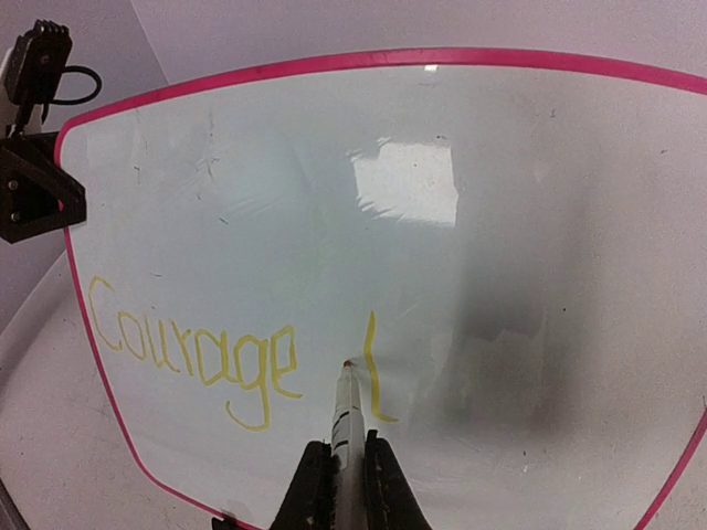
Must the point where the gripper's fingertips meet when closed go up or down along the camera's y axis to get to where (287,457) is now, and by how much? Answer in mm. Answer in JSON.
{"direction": "down", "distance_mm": 50}

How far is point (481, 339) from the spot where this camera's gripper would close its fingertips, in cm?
6.3

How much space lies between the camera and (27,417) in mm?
358

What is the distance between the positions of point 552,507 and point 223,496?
206 mm

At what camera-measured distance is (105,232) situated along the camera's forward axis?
0.178m

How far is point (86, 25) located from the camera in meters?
0.536

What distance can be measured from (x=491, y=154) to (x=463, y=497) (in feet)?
0.503

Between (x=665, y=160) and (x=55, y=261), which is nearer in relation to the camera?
(x=665, y=160)

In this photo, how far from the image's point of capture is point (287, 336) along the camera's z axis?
6.14 inches

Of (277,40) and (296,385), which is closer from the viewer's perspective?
(296,385)

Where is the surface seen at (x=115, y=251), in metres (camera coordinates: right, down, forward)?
(-0.123, -0.008, 0.179)

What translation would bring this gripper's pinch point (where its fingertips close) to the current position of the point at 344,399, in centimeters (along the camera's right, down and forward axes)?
(-0.3, -0.8, 2.7)

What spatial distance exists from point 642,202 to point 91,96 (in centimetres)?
86.5

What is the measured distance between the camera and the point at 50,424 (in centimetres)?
34.6

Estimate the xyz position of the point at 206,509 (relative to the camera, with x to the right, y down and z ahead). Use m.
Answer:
(-0.107, 0.187, 0.239)

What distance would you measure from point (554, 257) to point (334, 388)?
0.334 ft

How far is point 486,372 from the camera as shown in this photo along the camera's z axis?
0.433ft

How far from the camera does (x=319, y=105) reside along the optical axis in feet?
0.394

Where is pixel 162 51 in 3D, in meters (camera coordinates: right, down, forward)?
(-0.407, -0.482, 0.691)

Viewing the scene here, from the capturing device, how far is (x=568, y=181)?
0.335 ft

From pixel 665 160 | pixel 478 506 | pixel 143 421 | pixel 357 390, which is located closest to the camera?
pixel 665 160

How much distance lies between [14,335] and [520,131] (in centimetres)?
74.0

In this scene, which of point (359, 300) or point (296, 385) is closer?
point (359, 300)

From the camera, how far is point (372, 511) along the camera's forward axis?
0.204ft

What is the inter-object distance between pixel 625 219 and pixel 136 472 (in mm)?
412

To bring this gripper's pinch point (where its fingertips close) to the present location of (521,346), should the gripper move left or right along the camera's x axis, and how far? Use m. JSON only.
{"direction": "right", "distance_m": 0.061}

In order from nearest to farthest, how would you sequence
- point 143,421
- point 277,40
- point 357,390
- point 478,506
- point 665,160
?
point 665,160 → point 357,390 → point 478,506 → point 143,421 → point 277,40
